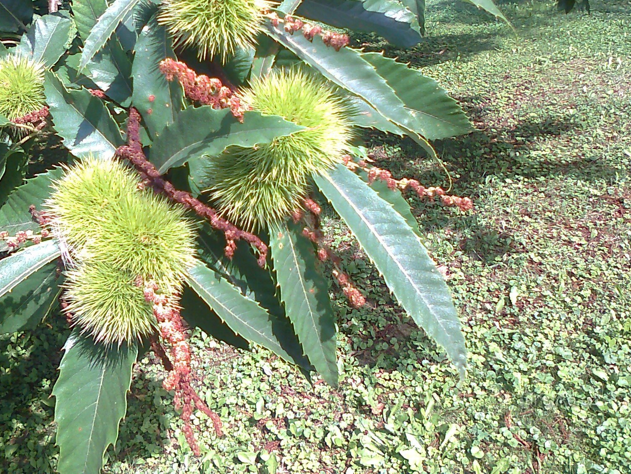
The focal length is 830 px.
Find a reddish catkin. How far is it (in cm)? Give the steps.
Pixel: (178, 364)
Edge pixels: (152, 282), (200, 455)
Span in pixels = √((200 − 152)² + (455 − 282)²) = 180 px
Real span ≈ 9.3 cm
Distance = focal length × real span / span in pixels = 830 × 9.3 / 180 = 42.9 cm
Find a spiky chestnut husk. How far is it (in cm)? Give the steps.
Pixel: (117, 247)
Edge pixels: (100, 160), (133, 337)
Span in pixels = √((133 − 100)² + (337 − 160)²) = 180 px
Real span ≈ 10.2 cm
Distance = focal length × real span / span in pixels = 830 × 10.2 / 180 = 47.0 cm
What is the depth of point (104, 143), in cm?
50.2
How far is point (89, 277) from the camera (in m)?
0.465
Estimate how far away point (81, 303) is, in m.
0.473
